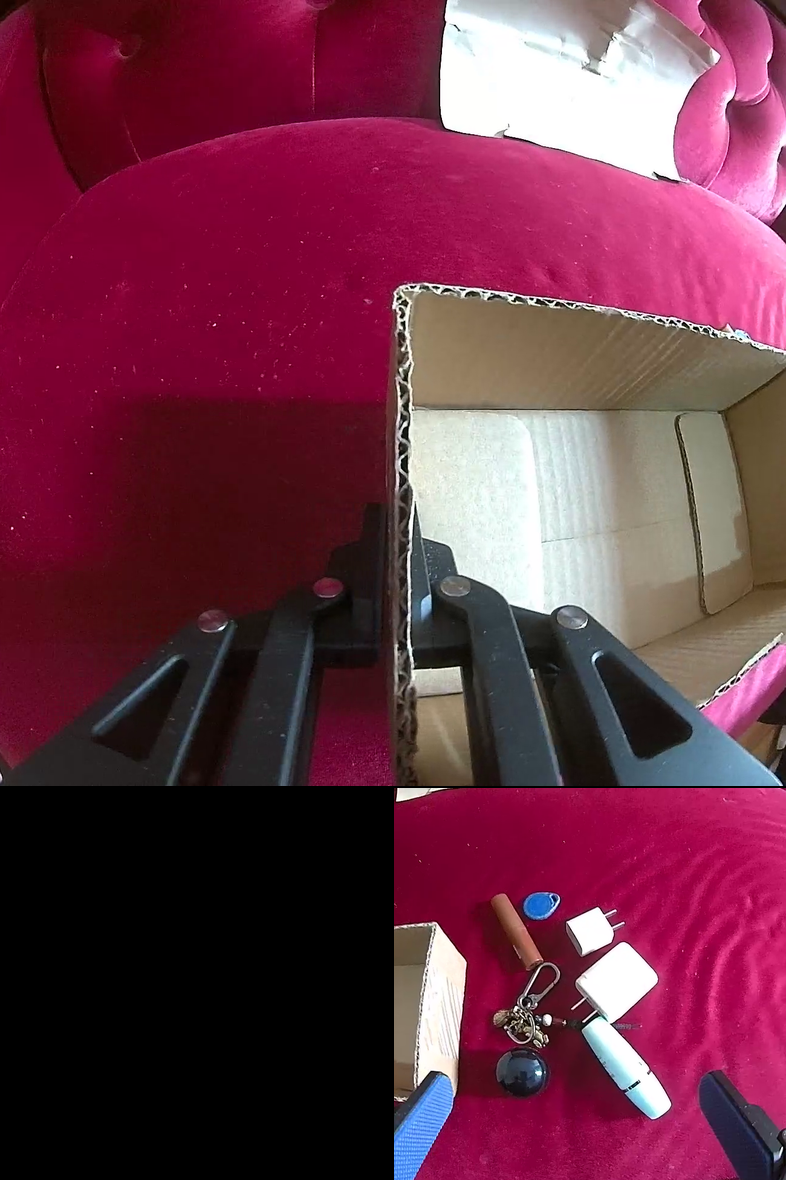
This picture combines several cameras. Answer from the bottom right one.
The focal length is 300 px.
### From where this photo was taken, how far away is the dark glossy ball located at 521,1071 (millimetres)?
191 mm

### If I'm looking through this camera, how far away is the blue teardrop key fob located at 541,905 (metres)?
0.258 m

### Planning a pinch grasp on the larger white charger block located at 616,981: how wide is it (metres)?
0.053 m

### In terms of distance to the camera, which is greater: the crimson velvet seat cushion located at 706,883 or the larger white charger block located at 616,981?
the crimson velvet seat cushion

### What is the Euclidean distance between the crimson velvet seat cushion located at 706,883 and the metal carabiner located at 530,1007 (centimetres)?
21.7 cm

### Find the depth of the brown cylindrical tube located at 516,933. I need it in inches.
9.5 in

